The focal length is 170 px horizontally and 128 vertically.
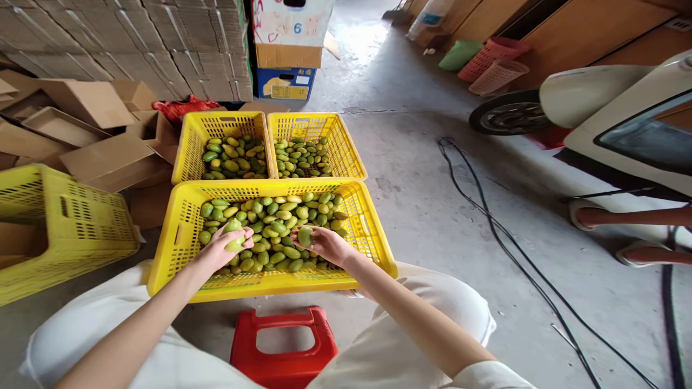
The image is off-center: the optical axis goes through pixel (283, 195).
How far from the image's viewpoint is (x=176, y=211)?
0.512 meters

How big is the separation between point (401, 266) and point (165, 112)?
54.05 inches

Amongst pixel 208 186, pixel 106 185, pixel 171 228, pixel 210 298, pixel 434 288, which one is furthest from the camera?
pixel 106 185

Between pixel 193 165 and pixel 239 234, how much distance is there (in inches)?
23.34

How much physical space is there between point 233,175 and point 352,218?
607 millimetres

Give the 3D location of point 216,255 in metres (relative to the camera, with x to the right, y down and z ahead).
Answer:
(-0.119, 0.142, 0.299)

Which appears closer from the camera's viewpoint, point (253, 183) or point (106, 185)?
point (253, 183)

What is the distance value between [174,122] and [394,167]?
1.312m

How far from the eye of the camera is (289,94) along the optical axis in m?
1.148

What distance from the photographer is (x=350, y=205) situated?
63.9 cm

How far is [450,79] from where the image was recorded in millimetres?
1460

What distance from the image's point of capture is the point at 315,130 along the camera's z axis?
0.894 meters

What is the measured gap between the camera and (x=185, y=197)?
55.8cm

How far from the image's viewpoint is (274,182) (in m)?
0.586

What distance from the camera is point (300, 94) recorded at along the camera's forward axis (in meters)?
1.146

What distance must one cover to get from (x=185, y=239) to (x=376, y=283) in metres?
0.549

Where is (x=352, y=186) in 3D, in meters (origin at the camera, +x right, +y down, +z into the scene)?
(0.244, -0.039, 0.587)

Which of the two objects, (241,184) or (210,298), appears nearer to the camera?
(210,298)

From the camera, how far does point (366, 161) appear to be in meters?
0.973

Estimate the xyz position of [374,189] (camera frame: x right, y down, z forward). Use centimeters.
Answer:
(48.5, -4.0, 88.9)

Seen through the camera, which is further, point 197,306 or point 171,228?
point 197,306

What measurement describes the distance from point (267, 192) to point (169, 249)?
377mm

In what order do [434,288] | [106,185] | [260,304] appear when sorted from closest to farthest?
[434,288]
[260,304]
[106,185]
